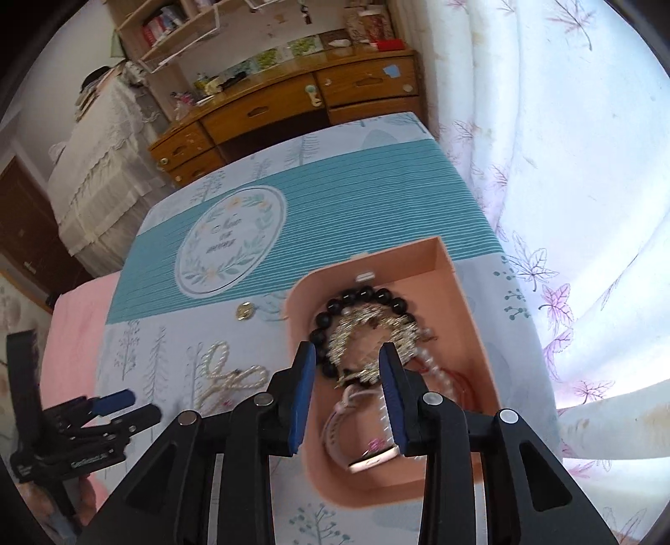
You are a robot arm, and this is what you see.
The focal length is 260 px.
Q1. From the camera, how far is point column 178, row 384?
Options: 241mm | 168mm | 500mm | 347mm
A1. 241mm

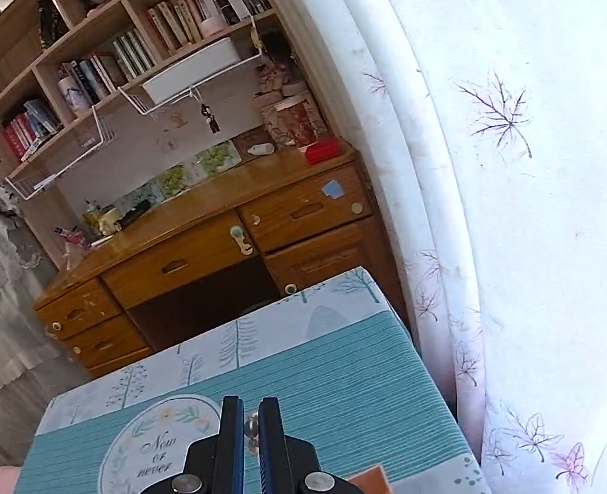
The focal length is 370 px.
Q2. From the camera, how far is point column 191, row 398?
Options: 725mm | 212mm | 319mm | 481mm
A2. 481mm

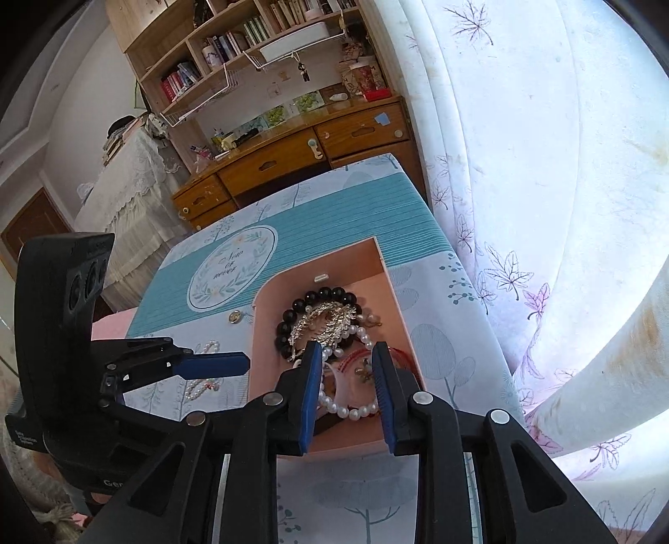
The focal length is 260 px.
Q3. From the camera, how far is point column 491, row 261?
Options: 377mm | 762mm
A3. 377mm

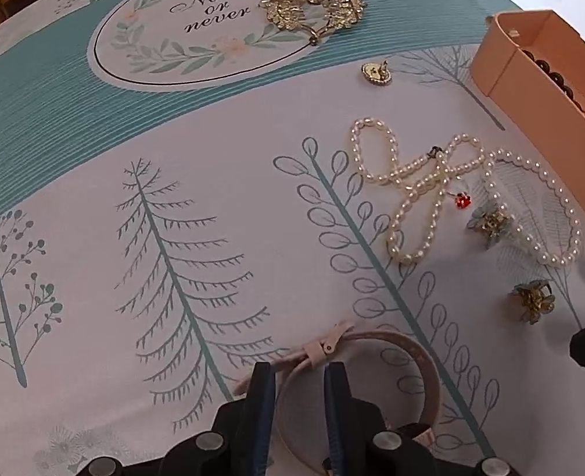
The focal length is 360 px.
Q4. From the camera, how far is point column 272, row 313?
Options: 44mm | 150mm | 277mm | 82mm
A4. 150mm

